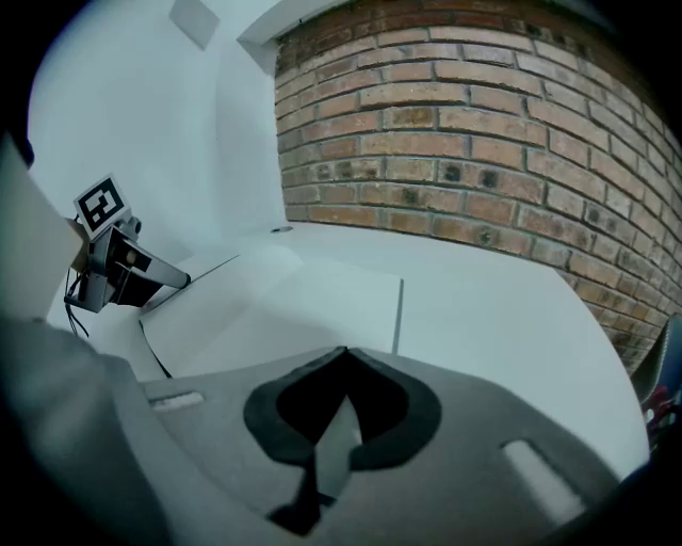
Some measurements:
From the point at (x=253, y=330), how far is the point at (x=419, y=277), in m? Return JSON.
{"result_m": 0.218}
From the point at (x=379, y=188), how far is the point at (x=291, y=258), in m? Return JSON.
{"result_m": 0.266}
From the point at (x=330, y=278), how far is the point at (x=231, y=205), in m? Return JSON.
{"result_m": 0.415}
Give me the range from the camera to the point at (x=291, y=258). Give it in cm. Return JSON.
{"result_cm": 28.3}
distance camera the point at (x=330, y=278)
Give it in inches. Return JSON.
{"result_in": 8.8}
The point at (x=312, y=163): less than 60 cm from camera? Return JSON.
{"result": true}
